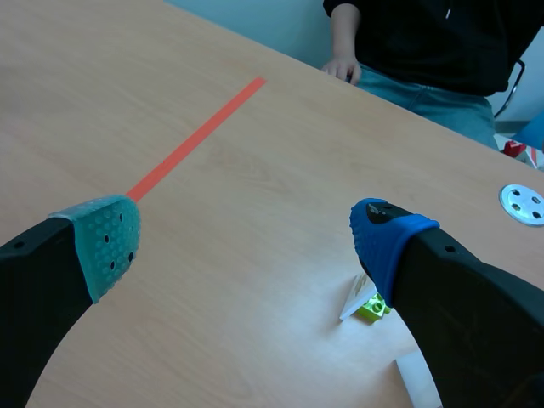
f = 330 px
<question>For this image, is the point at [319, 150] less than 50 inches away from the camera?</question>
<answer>Yep</answer>
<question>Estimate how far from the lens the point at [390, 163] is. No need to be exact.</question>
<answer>20 inches</answer>
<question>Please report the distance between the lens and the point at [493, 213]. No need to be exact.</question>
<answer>19 inches</answer>
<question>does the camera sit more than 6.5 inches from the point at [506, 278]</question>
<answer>Nope</answer>
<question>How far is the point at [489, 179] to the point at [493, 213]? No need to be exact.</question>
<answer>3 inches</answer>
